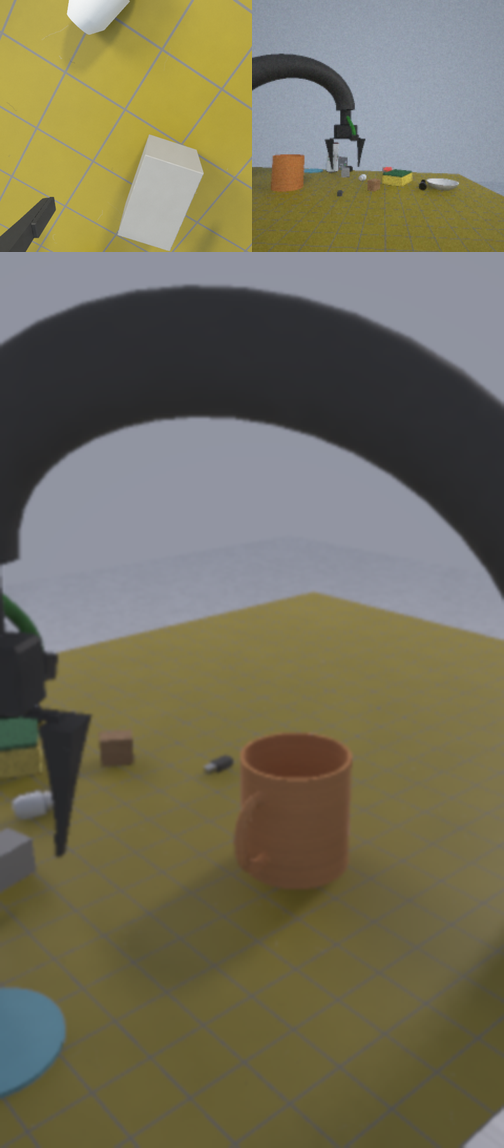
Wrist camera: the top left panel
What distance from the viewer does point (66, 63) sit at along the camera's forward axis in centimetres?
15.0

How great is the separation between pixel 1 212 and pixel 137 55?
14.4cm

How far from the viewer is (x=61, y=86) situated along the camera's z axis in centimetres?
15.4

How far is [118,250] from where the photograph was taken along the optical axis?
18.3 cm

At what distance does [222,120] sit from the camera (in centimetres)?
14.5

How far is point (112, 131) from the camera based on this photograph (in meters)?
0.158

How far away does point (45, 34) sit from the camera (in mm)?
146

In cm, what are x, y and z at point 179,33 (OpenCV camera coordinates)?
(2.9, -5.0, 13.5)

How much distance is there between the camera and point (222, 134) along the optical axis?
14.7 cm

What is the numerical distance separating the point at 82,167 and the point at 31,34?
3.34 inches

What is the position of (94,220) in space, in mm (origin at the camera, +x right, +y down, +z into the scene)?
(-21, 66, 179)

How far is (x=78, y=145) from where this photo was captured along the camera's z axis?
0.164 m

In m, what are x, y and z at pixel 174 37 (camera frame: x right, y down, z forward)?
(0.027, -0.048, 0.136)

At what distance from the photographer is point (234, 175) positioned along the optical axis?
0.505 feet
